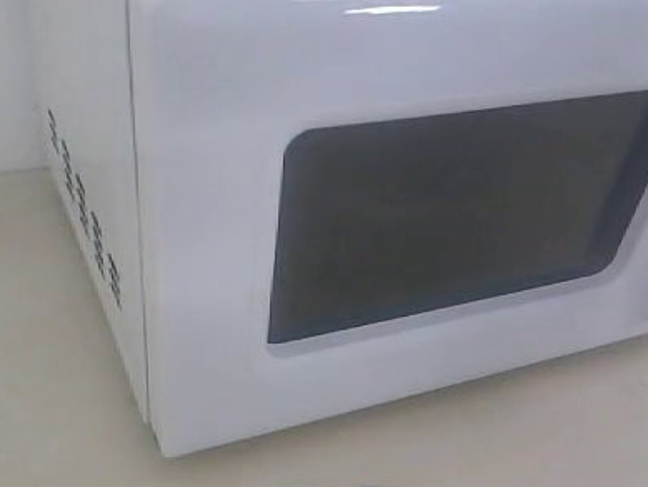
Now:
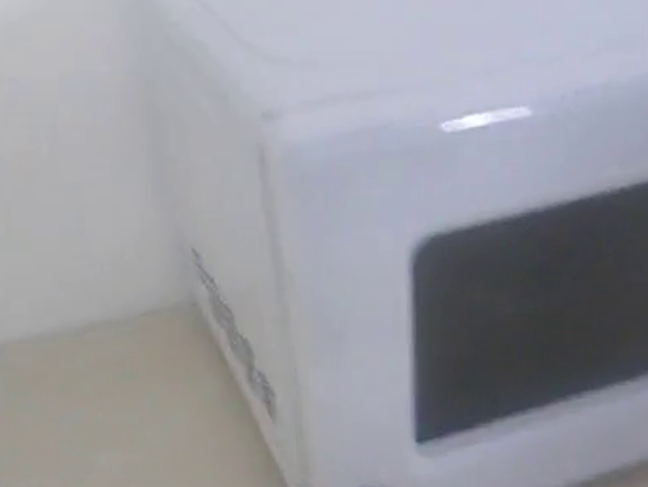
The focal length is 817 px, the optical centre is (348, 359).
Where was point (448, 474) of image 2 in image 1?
[302, 379]
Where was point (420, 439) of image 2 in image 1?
[273, 340]
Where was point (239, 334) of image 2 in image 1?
[89, 204]
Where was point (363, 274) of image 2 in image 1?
[228, 164]
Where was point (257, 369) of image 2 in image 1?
[107, 247]
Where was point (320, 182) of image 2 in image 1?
[184, 53]
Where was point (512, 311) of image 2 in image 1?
[384, 220]
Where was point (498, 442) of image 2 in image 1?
[356, 352]
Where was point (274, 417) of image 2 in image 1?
[122, 302]
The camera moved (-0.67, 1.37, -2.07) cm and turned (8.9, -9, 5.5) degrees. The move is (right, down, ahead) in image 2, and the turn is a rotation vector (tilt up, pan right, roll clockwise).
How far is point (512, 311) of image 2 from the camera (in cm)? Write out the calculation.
Match in image 1: (384, 220)
Lens distortion: small
Corrected for the turn = (384, 220) rotated by (-8.9, 9, -5.5) degrees = (506, 338)
Shift in y = 338 - 311 = 27 px
Pixels from centre = 338 - 359 = -21 px
Depth = (focal length · move down - pixels from centre · move ahead) / shift = (817 · 1.37 - (-21) · (-2.07)) / 27 = (1119.29 - 43.47) / 27 = 1075.82 / 27 = 39.8 cm
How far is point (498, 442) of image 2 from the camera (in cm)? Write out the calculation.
Match in image 1: (356, 352)
Lens distortion: small
Corrected for the turn = (356, 352) rotated by (-8.9, 9, -5.5) degrees = (492, 474)
Shift in y = 474 - 442 = 32 px
Pixels from centre = 474 - 359 = 115 px
Depth = (focal length · move down - pixels from centre · move ahead) / shift = (817 · 1.37 - 115 · (-2.07)) / 32 = (1119.29 - (-238.05)) / 32 = 1357.34 / 32 = 42.4 cm
